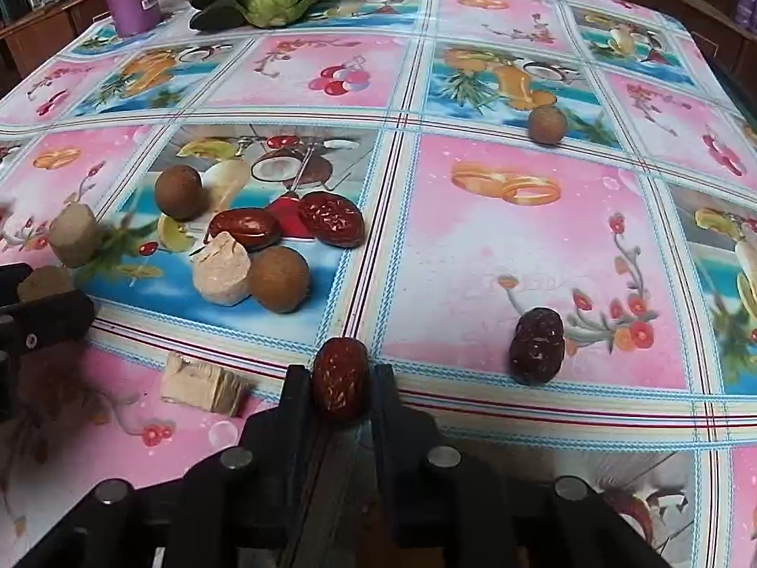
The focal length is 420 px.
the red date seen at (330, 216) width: 2.0 centimetres
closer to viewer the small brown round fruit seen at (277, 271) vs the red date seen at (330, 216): the small brown round fruit
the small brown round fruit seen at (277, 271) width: 2.1 centimetres
